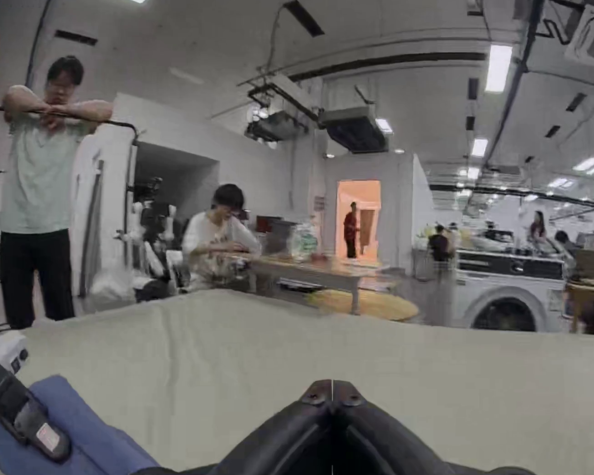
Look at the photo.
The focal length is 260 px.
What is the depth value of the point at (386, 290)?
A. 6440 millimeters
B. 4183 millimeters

B

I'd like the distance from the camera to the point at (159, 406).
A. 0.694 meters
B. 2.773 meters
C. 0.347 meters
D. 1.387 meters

C

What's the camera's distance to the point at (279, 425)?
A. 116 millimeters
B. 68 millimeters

B

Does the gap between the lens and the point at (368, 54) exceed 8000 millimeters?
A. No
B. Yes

A

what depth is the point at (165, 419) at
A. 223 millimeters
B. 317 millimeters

B

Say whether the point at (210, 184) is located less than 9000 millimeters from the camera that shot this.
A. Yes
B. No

A

